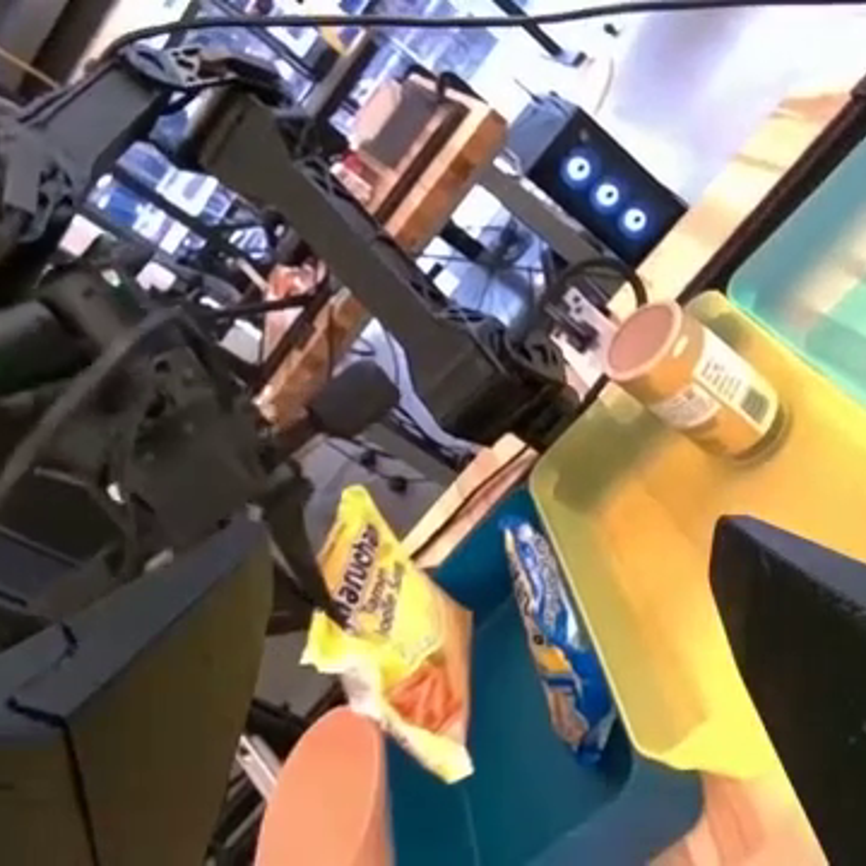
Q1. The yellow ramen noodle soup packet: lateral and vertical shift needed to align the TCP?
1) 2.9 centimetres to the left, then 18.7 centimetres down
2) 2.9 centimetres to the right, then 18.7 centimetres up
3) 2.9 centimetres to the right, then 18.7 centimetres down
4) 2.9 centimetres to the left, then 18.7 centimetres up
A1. 1) 2.9 centimetres to the left, then 18.7 centimetres down

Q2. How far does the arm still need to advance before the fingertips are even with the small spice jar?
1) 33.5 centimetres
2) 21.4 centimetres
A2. 1) 33.5 centimetres

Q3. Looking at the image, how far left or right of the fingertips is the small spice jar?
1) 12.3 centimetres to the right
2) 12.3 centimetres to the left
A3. 1) 12.3 centimetres to the right

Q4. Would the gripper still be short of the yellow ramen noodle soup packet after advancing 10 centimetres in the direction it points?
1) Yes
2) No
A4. 1) Yes

